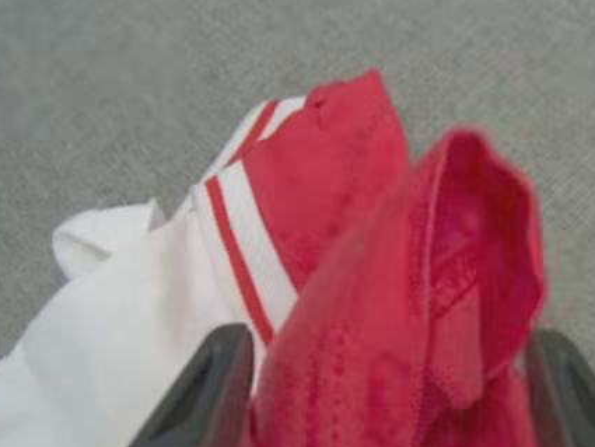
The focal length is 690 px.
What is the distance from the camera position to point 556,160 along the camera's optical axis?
17.4cm

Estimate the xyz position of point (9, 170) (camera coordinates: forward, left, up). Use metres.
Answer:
(0.236, 0.094, 0.017)

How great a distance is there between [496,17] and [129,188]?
120 mm

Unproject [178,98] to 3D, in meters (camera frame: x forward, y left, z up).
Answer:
(0.224, 0.037, 0.038)

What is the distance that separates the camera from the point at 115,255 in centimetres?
16.9

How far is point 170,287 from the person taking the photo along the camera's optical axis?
0.167 m

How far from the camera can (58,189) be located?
22.5 centimetres

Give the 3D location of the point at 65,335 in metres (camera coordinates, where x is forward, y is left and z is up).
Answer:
(0.165, 0.054, -0.027)

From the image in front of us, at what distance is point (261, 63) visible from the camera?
0.720 ft

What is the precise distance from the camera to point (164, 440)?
8.4 centimetres

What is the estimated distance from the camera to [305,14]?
22.3cm

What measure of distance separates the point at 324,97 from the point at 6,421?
11.4 centimetres

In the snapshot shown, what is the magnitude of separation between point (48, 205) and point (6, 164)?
0.026m

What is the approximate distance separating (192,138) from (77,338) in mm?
75

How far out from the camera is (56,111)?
0.240m

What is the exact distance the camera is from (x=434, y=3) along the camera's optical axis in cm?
20.9

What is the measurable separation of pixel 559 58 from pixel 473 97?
2.6 cm
